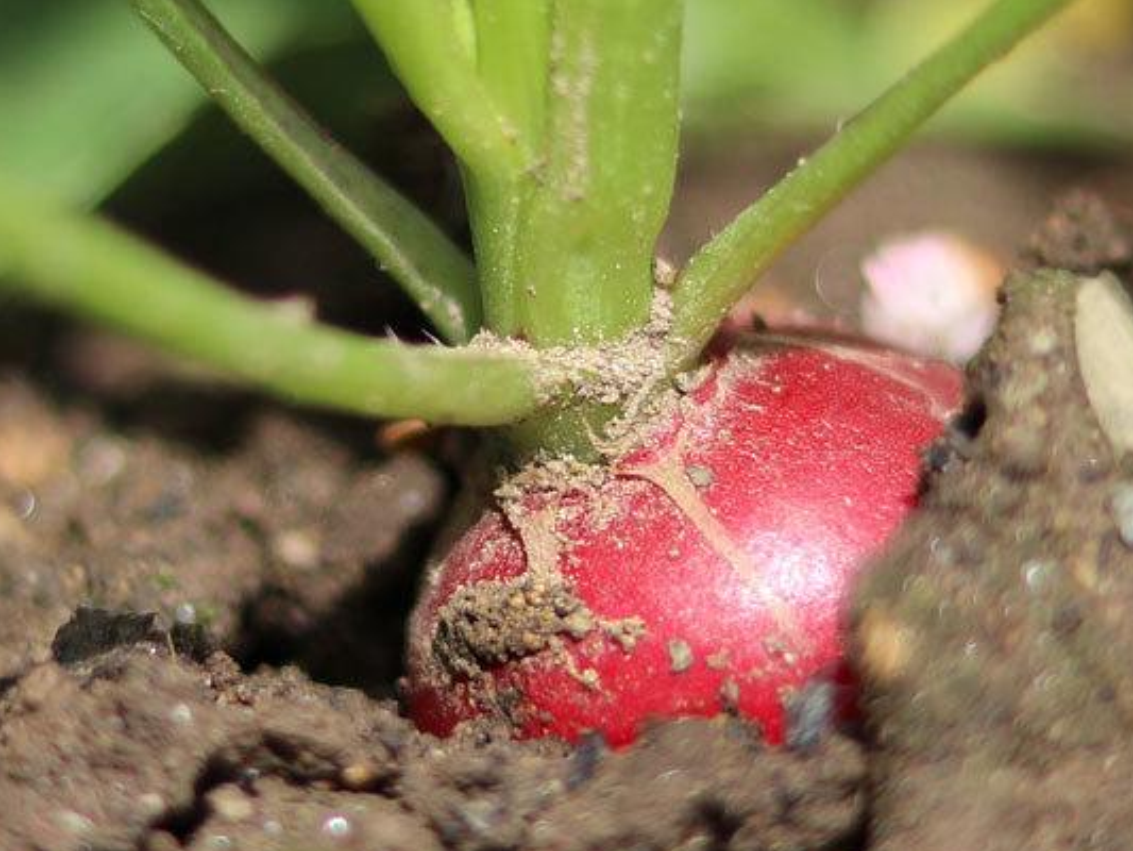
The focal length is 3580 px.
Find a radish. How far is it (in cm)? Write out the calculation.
Position in the image: (683, 554)
Edges: (415, 720), (959, 384)
Size in pixels = sqrt((959 - 415)^2 + (720 - 384)^2) = 639 px
True size: about 2.9 cm
Distance from the camera = focal length * true size / size in pixels = 3580 * 2.9 / 639 = 16.2 cm
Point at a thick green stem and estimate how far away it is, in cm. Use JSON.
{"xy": [124, 277], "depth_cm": 14.4}
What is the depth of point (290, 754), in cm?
15.8
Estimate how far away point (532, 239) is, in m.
0.162
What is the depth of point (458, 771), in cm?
15.7
